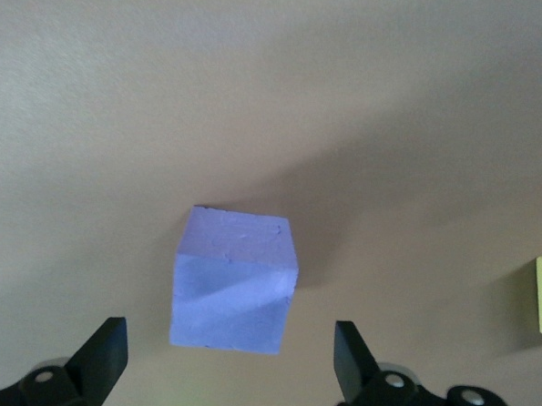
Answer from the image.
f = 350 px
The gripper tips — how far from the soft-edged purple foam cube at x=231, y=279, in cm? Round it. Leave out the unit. 3
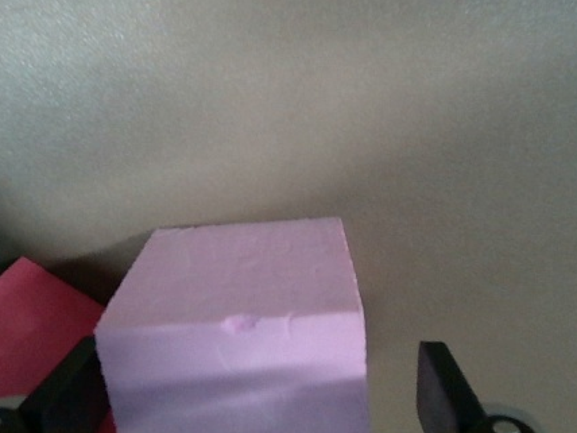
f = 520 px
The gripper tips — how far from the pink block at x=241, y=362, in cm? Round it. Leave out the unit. 4
